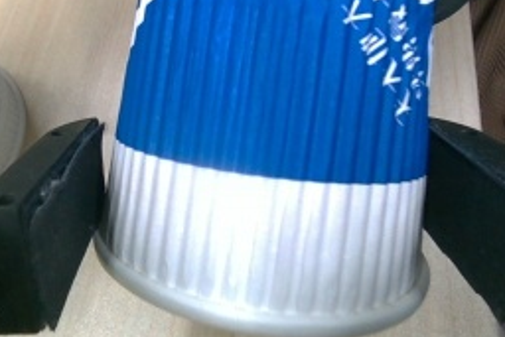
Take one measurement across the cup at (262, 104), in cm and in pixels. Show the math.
True size ≈ 5.2 cm
Edges: (121, 99), (426, 111)
Apparent size = √((426 - 121)² + (111 - 99)²) = 305 px
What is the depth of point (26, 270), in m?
0.066
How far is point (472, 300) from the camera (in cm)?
14.2
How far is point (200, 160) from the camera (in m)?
0.071
